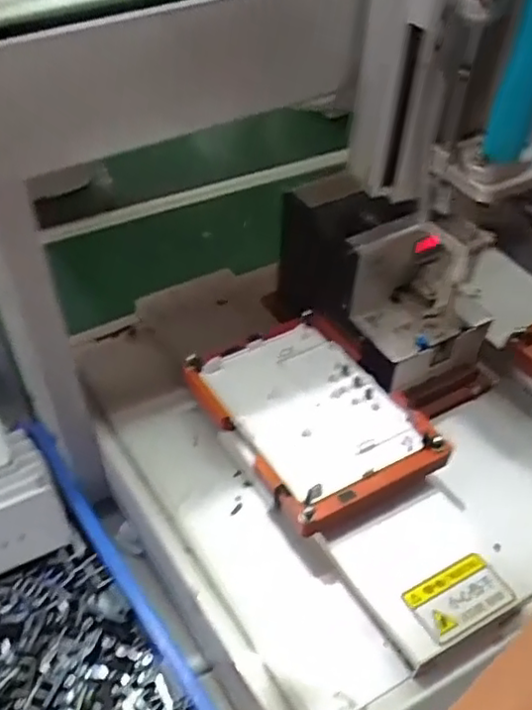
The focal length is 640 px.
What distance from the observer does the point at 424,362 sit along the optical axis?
2.134ft

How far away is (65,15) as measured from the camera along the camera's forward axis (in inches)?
17.95

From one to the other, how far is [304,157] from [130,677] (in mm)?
979

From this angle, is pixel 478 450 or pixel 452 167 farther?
pixel 478 450

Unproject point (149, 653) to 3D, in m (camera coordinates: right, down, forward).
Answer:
(-0.118, 0.302, 0.595)

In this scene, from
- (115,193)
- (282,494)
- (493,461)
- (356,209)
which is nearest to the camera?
(282,494)

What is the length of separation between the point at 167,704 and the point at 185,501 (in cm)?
19.7

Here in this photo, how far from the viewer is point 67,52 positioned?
0.51m

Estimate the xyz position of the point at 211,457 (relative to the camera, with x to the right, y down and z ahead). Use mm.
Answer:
(-55, 106, 632)

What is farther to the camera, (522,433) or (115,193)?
(115,193)

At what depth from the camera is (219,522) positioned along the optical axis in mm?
579

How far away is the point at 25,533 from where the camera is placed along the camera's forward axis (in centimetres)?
65.6

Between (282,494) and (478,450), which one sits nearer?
(282,494)

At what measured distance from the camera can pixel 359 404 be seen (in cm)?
60.8

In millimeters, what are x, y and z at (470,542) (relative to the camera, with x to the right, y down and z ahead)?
(183, 171, 560)

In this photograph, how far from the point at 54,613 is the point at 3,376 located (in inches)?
10.94

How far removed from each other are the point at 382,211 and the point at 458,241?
10.8cm

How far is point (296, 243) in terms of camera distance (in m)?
0.69

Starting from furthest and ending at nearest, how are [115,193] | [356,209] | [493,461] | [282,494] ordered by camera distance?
1. [115,193]
2. [356,209]
3. [493,461]
4. [282,494]

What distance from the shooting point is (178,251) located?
132.0 centimetres

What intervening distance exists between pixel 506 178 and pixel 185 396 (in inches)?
13.70

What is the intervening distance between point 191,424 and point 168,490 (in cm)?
8.4

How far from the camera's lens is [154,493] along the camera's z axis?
0.58 m
